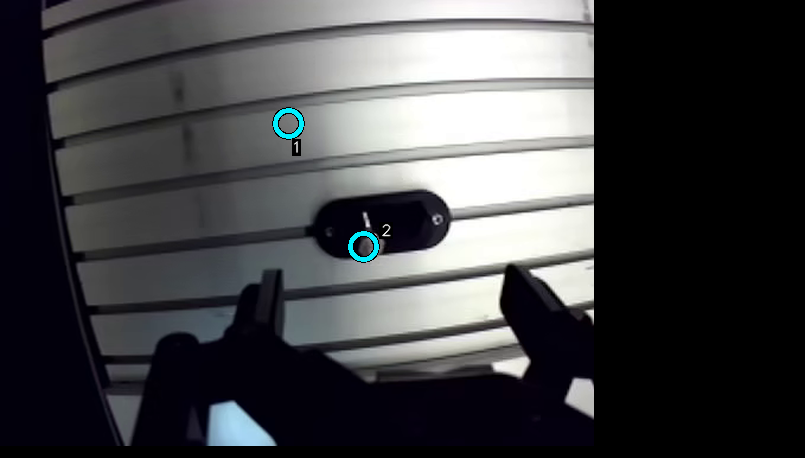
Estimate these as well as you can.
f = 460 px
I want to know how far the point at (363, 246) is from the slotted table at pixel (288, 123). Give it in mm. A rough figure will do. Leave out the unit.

109

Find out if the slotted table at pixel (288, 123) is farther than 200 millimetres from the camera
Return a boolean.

true

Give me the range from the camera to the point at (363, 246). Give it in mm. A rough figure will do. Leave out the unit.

297

